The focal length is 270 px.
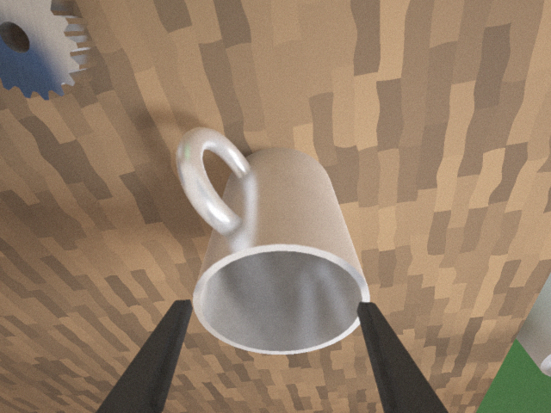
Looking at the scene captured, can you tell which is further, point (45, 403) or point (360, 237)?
point (45, 403)

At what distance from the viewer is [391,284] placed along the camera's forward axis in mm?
236

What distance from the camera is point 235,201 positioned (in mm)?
127

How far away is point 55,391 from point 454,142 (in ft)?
1.721

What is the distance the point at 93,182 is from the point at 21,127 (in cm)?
4.6

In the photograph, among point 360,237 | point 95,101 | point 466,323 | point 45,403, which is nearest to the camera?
point 95,101

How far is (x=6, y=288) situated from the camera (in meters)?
0.239

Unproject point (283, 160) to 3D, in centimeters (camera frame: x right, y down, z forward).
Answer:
(0.5, -2.6, 14.9)

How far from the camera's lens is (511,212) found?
7.59 inches

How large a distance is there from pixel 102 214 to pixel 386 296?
244 mm

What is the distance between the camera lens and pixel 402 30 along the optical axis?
13.1cm

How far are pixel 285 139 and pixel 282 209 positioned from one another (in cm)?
6.7

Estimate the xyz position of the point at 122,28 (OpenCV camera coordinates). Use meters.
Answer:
(-0.074, -0.086, 0.131)

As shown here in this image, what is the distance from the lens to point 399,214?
0.194 meters

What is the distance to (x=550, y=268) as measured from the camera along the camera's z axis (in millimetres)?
225

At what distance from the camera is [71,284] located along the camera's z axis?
0.773ft

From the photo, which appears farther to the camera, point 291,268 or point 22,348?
point 22,348

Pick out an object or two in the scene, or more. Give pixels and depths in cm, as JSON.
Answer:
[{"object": "gear", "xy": [47, 49], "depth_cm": 12.2}, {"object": "mug", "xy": [271, 219], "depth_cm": 10.4}]
